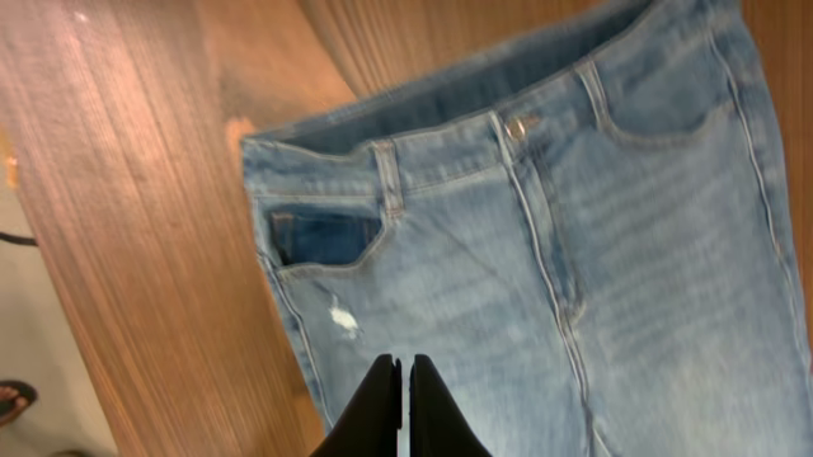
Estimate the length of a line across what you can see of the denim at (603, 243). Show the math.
Actual size ≈ 43.5 cm
Endpoints: (273, 290), (788, 218)
Apparent size = sqrt((788 - 273)^2 + (290 - 218)^2) = 520 px
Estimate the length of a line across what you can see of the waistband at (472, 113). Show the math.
Actual size ≈ 36.1 cm
Endpoints: (256, 194), (709, 25)
Apparent size = sqrt((709 - 256)^2 + (194 - 25)^2) = 483 px
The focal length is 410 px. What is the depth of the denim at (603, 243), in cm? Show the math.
Distance = focal length * actual size / apparent size = 410 * 43.5 / 520 = 34.3 cm
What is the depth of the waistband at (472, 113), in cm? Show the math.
Distance = focal length * actual size / apparent size = 410 * 36.1 / 483 = 30.6 cm
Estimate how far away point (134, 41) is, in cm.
26.7
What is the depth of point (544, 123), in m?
0.309
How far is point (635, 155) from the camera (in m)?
0.324
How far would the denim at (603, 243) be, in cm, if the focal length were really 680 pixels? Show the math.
Distance = focal length * actual size / apparent size = 680 * 43.5 / 520 = 56.9 cm
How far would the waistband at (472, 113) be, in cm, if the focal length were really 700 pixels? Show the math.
Distance = focal length * actual size / apparent size = 700 * 36.1 / 483 = 52.3 cm
